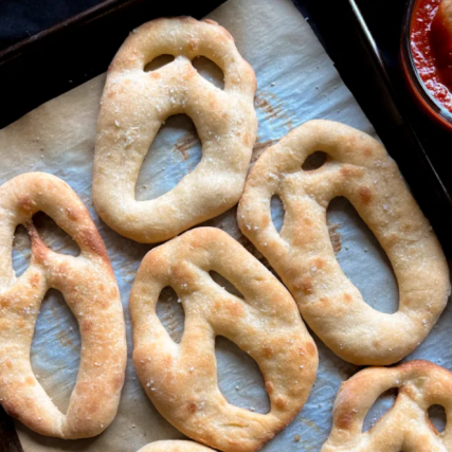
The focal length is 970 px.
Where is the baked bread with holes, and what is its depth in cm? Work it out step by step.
Pixel: (317, 252)
Edges: (287, 136), (410, 351)
Size in pixels = √((410 − 287)² + (351 − 136)²) = 248 px
Actual size ≈ 15.0 cm
Depth = focal length × actual size ÷ size in pixels = 970 × 15.0 ÷ 248 = 58.7 cm
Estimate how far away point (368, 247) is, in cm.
59.4
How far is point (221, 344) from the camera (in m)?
0.58
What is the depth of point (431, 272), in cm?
57.9
